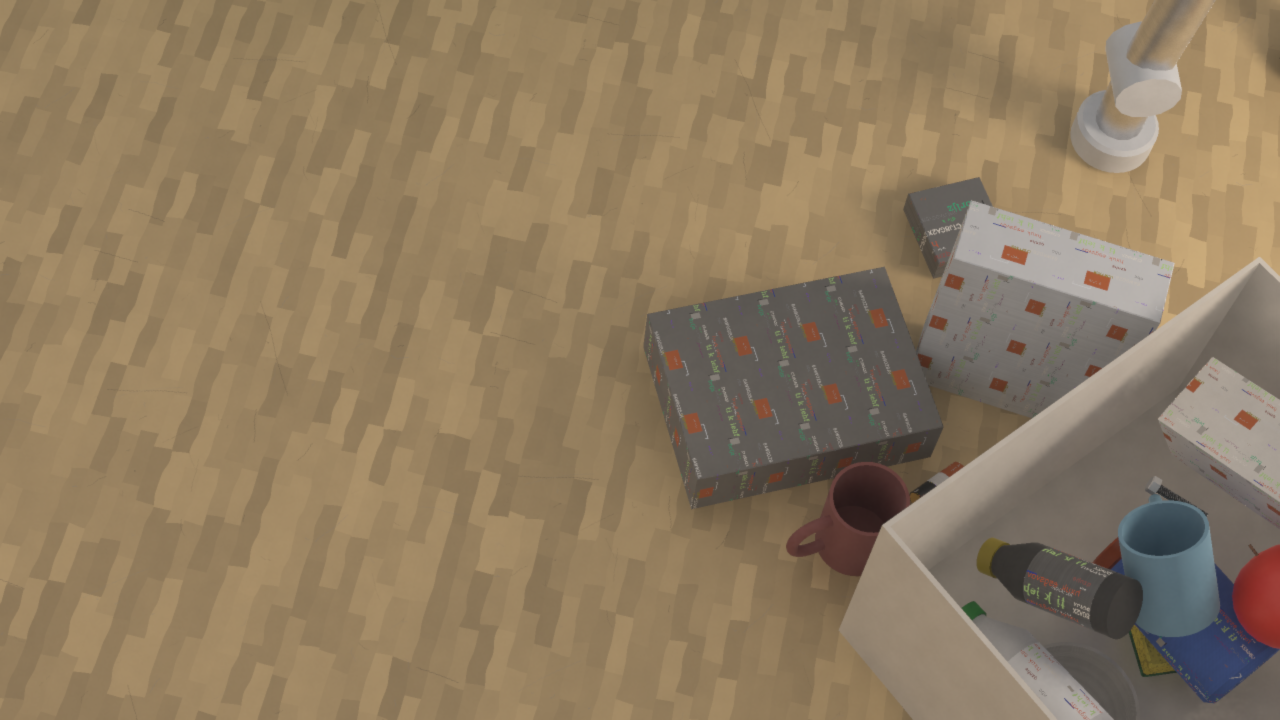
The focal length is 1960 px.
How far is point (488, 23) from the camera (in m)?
1.908
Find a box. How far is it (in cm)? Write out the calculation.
Position in the image: (789, 386)
Edge pixels: (663, 412), (917, 357)
Size in the image = √((917 − 663)² + (412 − 357)²) = 260 px
True size ≈ 22.5 cm
Depth = focal length × true size ÷ size in the image = 1960 × 22.5 ÷ 260 = 169.6 cm
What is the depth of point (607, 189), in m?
1.825
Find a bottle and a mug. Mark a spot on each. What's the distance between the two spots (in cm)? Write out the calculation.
Bottle: pixel (1064, 585), depth ≈ 148.7 cm
Mug: pixel (858, 506), depth ≈ 168.1 cm
Gap across the image ≈ 14.2 cm
Depth gap = 168.1 − 148.7 = 19.4 cm
Distance = √(gap across the image² + depth gap²) = √(14.2² + 19.4²) = 24.0 cm
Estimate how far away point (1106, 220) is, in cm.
184.0
